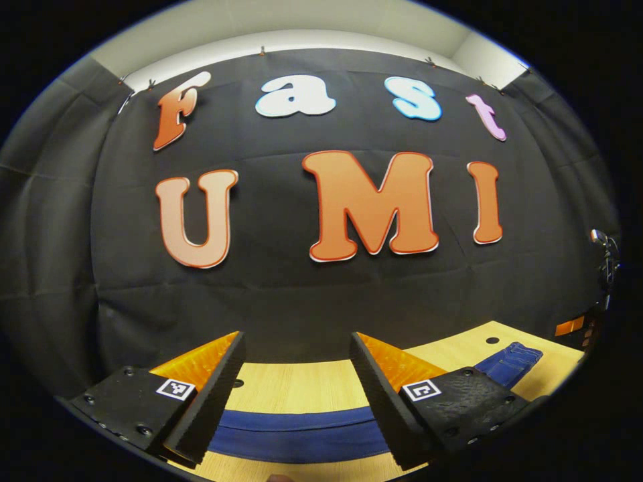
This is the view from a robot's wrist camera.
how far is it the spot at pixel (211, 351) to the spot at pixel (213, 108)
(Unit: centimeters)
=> Approximately 79.2 centimetres
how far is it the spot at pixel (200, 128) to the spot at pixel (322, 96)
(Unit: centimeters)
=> Approximately 41.8 centimetres
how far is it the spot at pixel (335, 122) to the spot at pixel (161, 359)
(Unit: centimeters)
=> Approximately 112.3 centimetres
